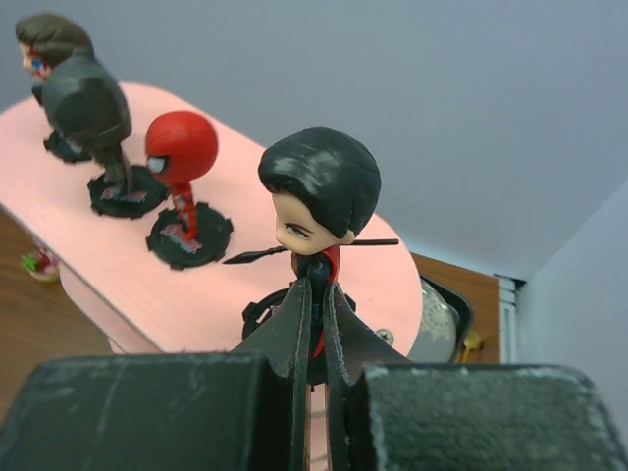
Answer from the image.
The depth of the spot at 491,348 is 0.651 m.
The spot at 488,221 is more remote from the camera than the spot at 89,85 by 0.478 m.
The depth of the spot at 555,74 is 0.494 m.
